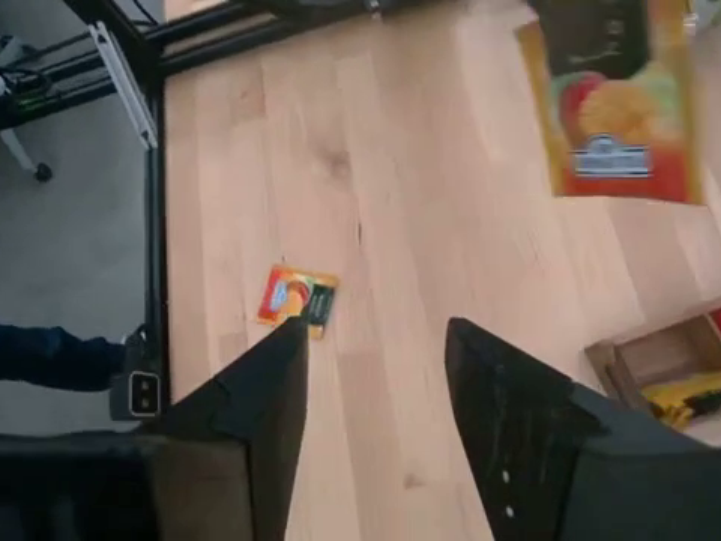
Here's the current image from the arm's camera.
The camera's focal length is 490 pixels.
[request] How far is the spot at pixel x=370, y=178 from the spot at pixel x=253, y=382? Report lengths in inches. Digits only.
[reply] 18.8
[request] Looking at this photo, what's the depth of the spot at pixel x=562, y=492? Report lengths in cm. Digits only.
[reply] 6.6
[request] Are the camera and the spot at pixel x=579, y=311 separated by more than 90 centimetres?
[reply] no
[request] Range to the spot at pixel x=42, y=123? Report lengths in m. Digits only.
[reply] 1.854
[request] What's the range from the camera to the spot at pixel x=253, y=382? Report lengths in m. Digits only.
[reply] 0.076
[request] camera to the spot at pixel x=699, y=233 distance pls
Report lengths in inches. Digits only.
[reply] 17.8
